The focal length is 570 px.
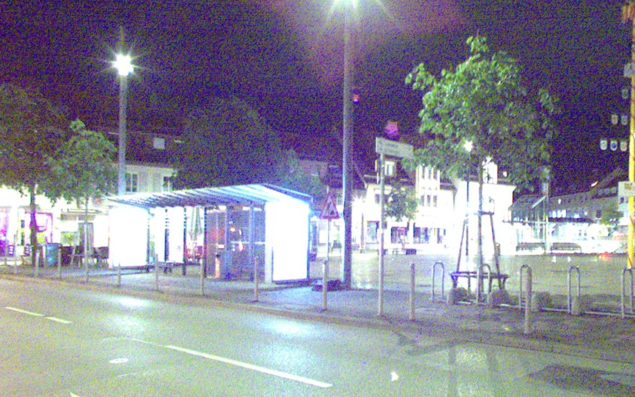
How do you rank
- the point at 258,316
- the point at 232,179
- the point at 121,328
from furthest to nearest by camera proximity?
the point at 232,179 > the point at 258,316 > the point at 121,328

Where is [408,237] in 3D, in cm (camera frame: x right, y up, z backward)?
(995, -410, -6061)

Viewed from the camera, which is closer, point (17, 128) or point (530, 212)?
point (17, 128)

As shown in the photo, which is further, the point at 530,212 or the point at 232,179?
the point at 530,212

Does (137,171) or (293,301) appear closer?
(293,301)

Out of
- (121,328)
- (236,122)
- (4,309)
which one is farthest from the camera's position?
(236,122)

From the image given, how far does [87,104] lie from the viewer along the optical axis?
4356 cm

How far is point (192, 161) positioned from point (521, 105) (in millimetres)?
26614

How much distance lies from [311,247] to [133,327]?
700cm

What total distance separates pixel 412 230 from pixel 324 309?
154 feet

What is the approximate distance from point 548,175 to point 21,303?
1196cm

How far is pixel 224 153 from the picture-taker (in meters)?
32.6

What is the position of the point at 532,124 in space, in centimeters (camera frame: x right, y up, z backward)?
(439, 147, -1141)

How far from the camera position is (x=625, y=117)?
22399 millimetres

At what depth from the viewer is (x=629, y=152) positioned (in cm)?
2238

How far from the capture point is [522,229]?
45.6m

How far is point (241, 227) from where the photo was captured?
726 inches

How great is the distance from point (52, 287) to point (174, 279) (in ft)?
11.3

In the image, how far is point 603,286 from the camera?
47.7 ft

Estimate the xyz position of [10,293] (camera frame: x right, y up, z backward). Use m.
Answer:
(-7.90, -2.41, -15.18)

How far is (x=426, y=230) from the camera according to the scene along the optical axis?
6241 cm

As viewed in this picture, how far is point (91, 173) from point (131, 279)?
748 cm

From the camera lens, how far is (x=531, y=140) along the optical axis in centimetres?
1108
